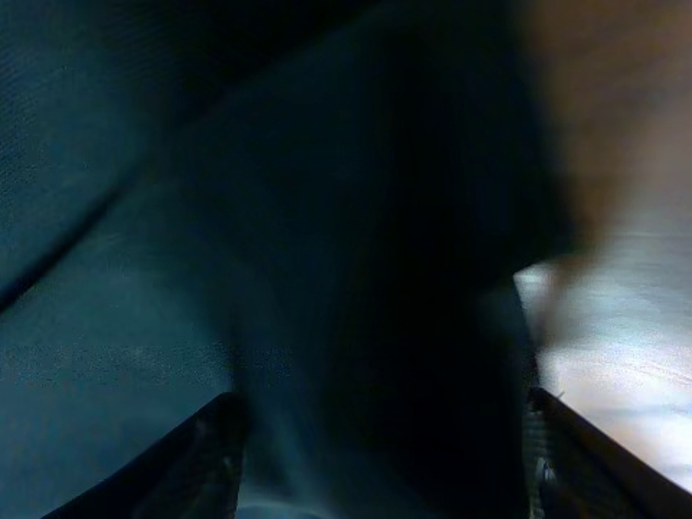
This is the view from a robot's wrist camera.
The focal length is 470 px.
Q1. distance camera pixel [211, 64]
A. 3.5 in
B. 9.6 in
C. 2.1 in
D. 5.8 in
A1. A.

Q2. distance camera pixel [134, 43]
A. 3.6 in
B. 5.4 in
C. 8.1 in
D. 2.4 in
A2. A.

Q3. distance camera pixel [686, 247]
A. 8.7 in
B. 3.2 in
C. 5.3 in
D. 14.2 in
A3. B.

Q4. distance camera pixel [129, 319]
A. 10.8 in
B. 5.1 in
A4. B.

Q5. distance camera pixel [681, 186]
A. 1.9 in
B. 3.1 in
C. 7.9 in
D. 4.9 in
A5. B.

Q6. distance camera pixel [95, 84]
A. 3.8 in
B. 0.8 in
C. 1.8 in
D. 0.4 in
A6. A.

